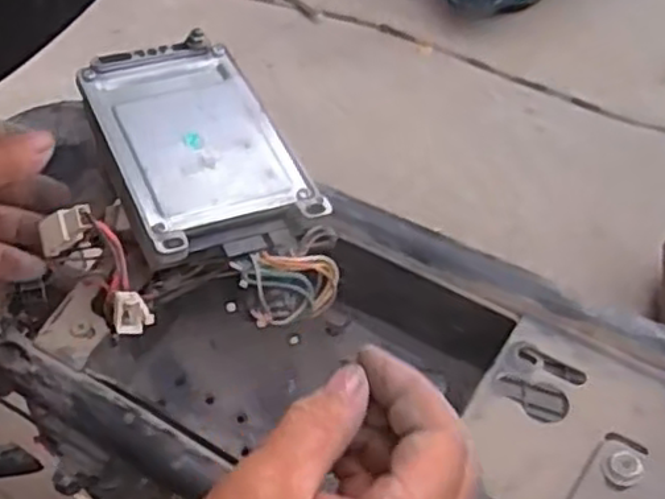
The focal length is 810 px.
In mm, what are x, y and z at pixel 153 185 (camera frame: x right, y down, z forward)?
(-78, -29, 352)

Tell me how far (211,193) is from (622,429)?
189 mm

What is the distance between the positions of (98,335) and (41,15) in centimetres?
19.9

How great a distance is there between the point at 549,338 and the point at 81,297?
0.689ft

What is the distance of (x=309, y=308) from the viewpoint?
0.366m

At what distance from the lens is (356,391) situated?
0.290 m

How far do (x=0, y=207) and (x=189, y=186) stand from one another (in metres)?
0.095

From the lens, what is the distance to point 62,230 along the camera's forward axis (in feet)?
1.018

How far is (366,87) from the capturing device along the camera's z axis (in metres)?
1.581

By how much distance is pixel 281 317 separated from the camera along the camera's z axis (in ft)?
1.223

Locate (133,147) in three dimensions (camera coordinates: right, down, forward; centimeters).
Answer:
(-9.1, -4.7, 36.6)

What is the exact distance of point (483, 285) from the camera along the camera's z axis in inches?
15.41

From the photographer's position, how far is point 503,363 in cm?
36.9

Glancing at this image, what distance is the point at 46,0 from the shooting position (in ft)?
0.669

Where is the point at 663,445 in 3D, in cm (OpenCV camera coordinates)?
(12.2, 7.6, 34.9)

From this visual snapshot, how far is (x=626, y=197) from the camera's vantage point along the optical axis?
4.672ft

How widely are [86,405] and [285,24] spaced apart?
141.4 centimetres

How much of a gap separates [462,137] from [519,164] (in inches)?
4.07
